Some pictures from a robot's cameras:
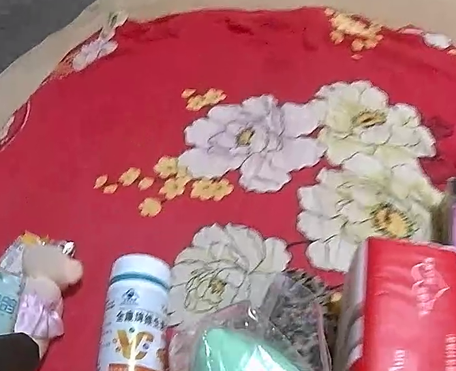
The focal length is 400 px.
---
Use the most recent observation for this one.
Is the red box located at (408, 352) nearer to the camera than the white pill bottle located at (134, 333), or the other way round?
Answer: The red box
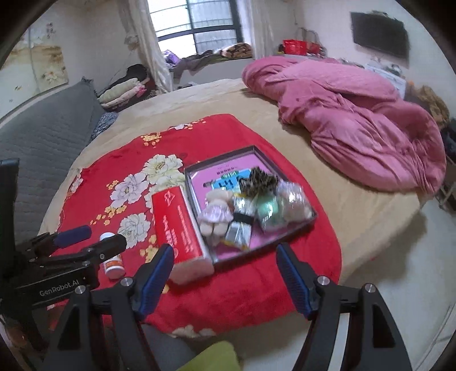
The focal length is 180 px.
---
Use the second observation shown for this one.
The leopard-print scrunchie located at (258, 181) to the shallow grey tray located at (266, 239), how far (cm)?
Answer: Approximately 11.6 cm
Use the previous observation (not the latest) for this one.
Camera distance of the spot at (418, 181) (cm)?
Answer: Approximately 37.9 cm
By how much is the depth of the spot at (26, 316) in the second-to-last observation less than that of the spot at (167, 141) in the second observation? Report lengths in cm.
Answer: 40.2 cm
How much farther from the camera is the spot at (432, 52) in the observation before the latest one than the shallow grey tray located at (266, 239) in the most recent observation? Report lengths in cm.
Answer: 21.3 cm
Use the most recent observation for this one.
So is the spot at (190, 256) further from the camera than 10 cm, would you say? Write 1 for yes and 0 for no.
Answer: 1
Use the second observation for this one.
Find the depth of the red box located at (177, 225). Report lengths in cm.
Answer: Approximately 29.3 cm
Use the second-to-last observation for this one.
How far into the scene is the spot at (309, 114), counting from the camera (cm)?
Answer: Approximately 46.8 cm
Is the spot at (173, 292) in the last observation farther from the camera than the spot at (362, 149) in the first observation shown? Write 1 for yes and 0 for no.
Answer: 0
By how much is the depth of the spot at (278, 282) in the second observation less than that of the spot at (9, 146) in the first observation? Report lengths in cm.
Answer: 24.8 cm
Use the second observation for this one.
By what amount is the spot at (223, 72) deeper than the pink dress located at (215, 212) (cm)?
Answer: Approximately 208.6 cm
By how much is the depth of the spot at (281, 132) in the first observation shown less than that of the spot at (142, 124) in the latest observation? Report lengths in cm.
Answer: 50.1 cm
